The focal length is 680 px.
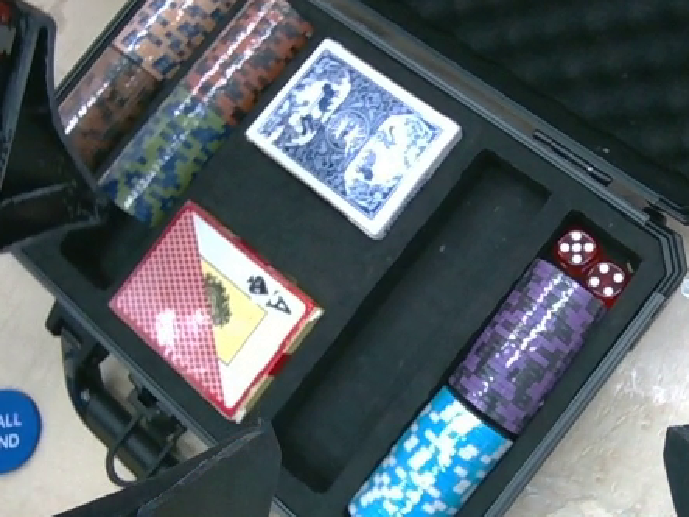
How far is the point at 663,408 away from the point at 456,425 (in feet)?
0.371

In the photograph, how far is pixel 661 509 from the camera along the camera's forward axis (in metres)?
0.299

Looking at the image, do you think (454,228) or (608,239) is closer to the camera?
(608,239)

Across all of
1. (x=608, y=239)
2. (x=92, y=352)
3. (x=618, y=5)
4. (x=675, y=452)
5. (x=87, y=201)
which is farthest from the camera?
(x=92, y=352)

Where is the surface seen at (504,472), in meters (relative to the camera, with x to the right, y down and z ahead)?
(0.067, 0.090, 0.276)

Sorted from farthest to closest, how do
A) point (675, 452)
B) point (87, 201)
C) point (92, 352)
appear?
point (92, 352)
point (87, 201)
point (675, 452)

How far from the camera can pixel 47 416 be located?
0.435m

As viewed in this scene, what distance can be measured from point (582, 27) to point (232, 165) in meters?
0.184

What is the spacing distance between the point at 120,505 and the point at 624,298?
9.31 inches

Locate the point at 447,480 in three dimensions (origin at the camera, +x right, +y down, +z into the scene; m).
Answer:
(0.043, 0.092, 0.276)

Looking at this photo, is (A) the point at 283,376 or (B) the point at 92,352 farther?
(B) the point at 92,352

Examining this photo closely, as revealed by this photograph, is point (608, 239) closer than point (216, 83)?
Yes

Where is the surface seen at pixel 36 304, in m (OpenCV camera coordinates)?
(-0.184, 0.029, 0.456)

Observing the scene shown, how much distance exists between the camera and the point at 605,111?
28.0 cm

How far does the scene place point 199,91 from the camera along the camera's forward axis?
0.364 m

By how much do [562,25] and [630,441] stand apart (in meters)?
0.198

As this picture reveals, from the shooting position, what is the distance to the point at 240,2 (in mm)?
381

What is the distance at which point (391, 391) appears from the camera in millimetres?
327

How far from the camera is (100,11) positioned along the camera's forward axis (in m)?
0.491

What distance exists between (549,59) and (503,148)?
4.6 cm

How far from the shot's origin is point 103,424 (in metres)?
0.390

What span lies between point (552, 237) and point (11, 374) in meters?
0.339

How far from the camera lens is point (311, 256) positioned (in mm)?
332
